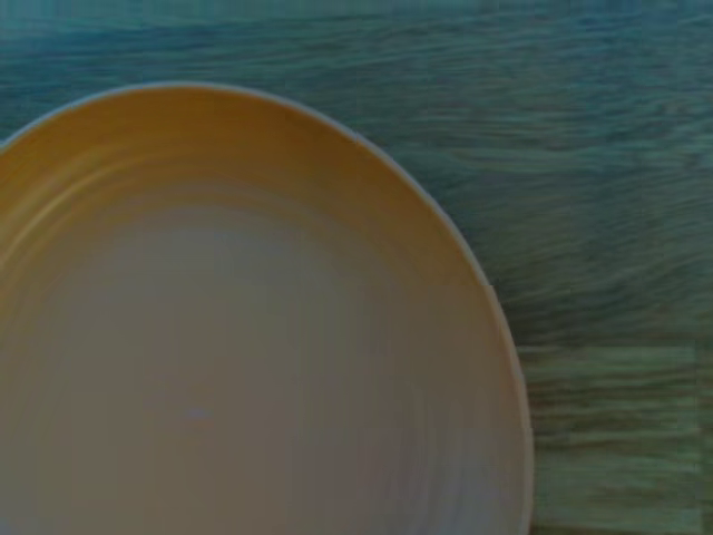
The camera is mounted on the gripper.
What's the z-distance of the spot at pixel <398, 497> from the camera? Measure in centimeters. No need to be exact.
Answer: 21 centimeters
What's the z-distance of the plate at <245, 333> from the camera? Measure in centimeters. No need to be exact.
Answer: 21 centimeters
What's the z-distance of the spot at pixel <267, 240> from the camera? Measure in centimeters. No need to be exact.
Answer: 21 centimeters
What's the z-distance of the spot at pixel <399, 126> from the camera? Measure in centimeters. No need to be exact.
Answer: 21 centimeters
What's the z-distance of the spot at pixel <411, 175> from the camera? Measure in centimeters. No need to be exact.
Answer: 21 centimeters
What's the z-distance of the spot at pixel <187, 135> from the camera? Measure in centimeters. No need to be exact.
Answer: 21 centimeters
